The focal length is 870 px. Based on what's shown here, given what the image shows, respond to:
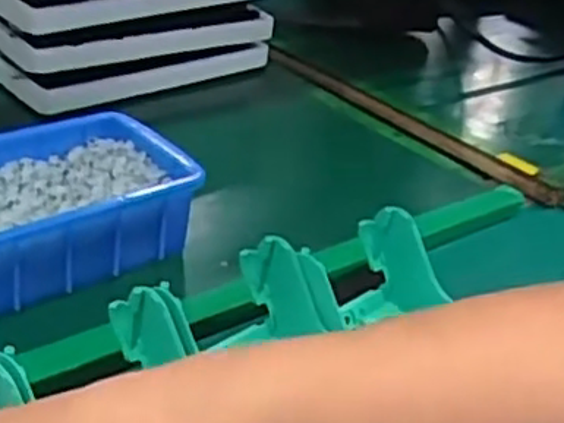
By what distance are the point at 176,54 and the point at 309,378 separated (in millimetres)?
465

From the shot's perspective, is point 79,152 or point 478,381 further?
point 79,152

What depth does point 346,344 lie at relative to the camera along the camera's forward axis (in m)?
0.268

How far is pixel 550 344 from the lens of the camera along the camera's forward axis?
0.861 feet

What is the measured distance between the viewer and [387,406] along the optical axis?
0.259 metres

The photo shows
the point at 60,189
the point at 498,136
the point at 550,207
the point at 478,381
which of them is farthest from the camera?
the point at 498,136

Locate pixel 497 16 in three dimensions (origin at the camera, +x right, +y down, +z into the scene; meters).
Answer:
(0.230, -0.209, 0.967)

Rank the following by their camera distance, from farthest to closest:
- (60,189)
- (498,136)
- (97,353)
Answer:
(498,136)
(60,189)
(97,353)

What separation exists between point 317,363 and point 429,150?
0.437m

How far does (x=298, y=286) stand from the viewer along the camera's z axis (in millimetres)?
445

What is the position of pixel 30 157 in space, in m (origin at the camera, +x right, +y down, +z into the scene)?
(-0.146, -0.032, 0.498)

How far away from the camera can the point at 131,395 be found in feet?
0.857

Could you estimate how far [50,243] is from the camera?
427mm

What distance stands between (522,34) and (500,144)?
0.313 m

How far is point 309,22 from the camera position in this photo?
83.4 centimetres

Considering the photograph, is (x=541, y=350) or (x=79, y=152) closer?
(x=541, y=350)

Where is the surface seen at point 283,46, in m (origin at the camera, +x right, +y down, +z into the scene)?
(0.001, -0.154, 0.818)

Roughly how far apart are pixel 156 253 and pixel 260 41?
311 millimetres

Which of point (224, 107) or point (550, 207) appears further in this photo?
point (224, 107)

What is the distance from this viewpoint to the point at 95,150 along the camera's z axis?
52.0 centimetres

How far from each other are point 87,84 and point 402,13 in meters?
0.422

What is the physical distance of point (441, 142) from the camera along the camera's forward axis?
0.693m

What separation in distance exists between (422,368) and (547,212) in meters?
0.403
